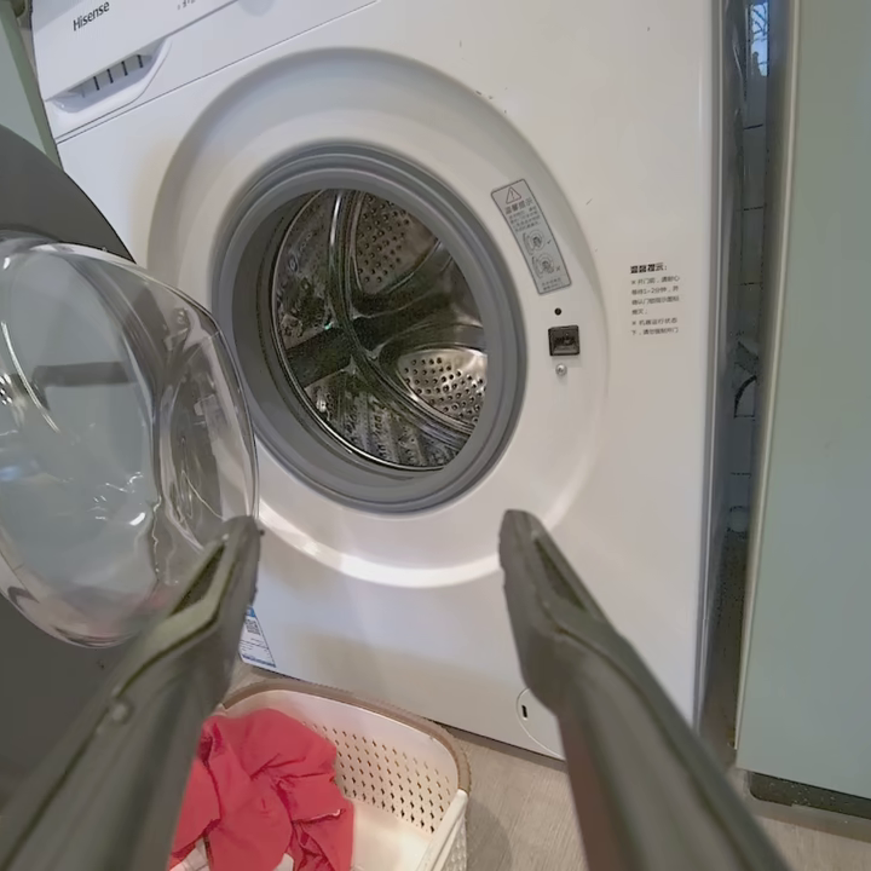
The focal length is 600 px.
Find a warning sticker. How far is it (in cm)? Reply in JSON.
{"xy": [531, 235], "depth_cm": 42.8}
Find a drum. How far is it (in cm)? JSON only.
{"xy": [386, 351], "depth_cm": 86.6}
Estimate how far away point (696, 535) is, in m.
0.447
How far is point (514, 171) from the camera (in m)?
0.414
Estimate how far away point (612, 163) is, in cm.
36.8
